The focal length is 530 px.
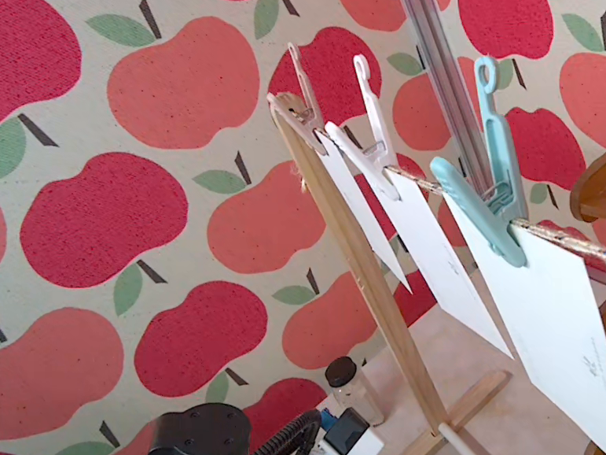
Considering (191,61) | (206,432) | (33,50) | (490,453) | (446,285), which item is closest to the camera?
(446,285)

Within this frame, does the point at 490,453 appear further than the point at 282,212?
No

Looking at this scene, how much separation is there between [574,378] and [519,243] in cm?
7.3

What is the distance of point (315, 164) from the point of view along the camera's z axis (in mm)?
496

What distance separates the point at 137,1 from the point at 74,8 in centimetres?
6.6

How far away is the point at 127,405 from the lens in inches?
33.55

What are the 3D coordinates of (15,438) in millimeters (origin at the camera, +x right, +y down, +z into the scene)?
(-354, 260, 817)

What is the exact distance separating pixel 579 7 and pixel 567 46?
2.07 inches

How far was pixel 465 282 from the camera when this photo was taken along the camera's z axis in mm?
309

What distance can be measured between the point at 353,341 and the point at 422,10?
532mm

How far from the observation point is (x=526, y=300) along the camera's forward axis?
0.226m

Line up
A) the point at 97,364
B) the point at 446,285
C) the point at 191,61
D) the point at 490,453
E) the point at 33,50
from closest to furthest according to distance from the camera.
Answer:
the point at 446,285 < the point at 490,453 < the point at 33,50 < the point at 191,61 < the point at 97,364

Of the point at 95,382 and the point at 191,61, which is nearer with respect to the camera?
the point at 191,61

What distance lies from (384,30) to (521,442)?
0.608 metres

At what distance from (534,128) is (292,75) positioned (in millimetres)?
368

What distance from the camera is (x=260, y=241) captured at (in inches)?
33.79

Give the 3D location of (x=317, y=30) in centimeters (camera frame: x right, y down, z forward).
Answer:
(3.2, -26.8, 81.4)

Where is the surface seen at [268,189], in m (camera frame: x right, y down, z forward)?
(-0.040, -0.053, 0.843)

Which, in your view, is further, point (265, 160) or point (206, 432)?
point (265, 160)

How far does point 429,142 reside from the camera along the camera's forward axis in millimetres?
918

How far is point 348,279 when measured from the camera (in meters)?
0.922

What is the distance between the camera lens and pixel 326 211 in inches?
20.58

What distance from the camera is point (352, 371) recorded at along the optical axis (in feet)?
2.414
